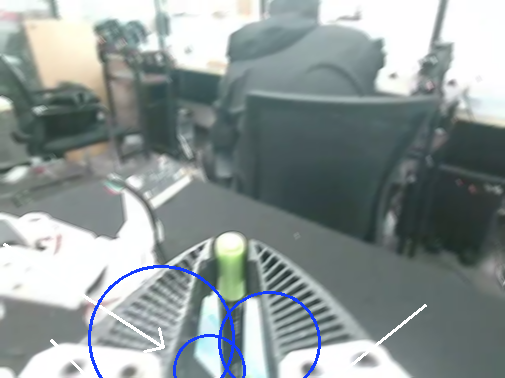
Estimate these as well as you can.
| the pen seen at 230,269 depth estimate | 126 millimetres. |
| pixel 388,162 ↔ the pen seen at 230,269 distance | 726 millimetres. |
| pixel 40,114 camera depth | 1851 millimetres. |
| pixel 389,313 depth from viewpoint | 451 millimetres. |
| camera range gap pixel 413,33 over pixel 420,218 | 236 millimetres. |
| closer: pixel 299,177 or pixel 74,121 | Pixel 299,177. |
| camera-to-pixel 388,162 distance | 777 millimetres. |
